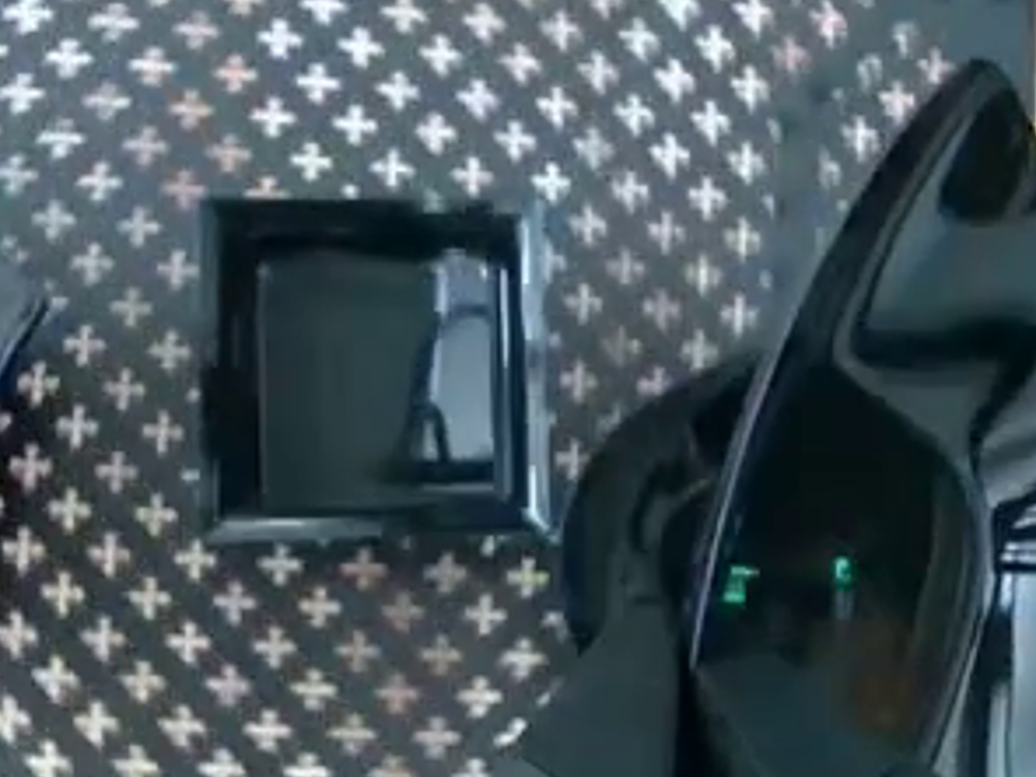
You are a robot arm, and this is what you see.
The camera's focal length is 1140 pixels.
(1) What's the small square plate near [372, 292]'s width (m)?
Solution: roughly 0.061 m
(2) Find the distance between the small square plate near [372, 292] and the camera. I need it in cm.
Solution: roughly 21.5 cm
